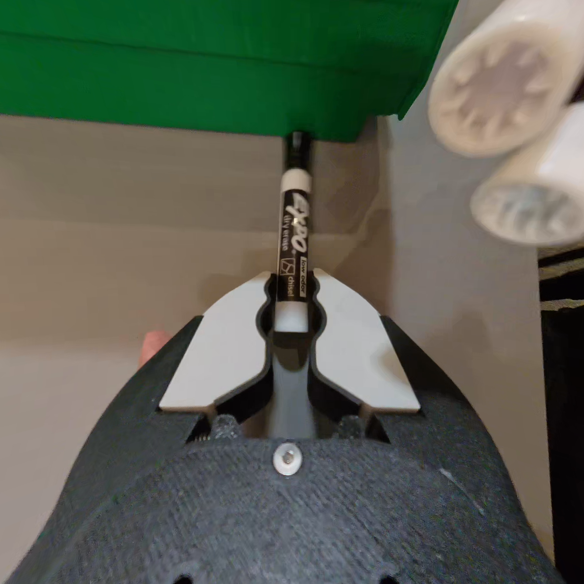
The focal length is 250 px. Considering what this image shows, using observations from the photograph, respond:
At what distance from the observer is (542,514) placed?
0.453 ft

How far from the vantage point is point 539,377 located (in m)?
0.151

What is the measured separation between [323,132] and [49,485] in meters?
0.246

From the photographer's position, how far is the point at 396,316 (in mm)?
150

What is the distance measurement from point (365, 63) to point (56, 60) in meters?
0.141

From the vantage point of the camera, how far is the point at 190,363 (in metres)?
0.075

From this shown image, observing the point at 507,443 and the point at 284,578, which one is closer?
the point at 284,578

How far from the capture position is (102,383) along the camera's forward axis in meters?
0.132

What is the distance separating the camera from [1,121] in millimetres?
148

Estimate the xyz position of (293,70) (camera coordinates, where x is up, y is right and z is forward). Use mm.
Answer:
(103, 1, 114)

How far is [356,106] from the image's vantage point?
0.134 metres

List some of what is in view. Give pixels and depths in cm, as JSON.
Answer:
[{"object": "green bin", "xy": [189, 79], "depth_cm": 12.0}]

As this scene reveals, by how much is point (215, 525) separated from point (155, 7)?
0.158 meters

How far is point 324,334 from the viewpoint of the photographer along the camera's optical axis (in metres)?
0.086

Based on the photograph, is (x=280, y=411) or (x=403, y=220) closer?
(x=280, y=411)

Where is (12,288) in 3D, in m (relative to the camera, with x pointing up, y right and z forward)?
(0.002, -0.154, 0.135)

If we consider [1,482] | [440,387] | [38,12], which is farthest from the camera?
[1,482]
